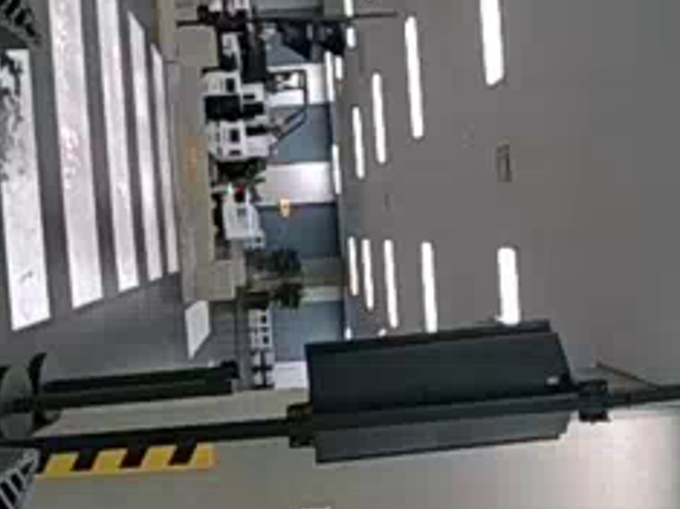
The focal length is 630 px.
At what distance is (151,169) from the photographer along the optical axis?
535.6cm

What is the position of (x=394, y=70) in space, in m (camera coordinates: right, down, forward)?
(0.624, -2.156, 7.403)

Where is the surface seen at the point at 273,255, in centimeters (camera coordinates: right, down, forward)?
(-126.7, 2.5, 1165.5)

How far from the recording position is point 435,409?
164.9cm

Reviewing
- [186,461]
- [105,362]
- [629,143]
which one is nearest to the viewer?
[186,461]

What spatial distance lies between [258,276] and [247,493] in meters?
9.407

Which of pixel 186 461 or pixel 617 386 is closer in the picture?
pixel 186 461

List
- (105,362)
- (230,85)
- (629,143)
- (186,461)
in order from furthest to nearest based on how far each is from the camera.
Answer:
1. (230,85)
2. (105,362)
3. (629,143)
4. (186,461)

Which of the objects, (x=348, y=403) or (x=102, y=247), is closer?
(x=348, y=403)

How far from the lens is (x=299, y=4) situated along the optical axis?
11.608 m

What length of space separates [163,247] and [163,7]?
2.651 metres

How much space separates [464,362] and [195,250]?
5.455 meters

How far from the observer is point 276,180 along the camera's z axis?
38.326 ft

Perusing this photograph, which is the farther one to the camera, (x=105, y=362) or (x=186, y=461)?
(x=105, y=362)

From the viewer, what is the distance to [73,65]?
133.79 inches

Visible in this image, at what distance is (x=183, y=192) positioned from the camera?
22.726 ft

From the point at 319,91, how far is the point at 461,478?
996.0 centimetres

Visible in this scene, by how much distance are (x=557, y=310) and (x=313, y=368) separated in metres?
2.412

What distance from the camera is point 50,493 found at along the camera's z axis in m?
2.240

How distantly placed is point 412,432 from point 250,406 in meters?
0.942

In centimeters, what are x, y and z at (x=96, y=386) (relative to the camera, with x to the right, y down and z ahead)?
(-102.5, 55.6, 255.2)

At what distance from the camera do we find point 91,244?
11.283 ft

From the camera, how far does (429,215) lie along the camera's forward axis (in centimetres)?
635.8
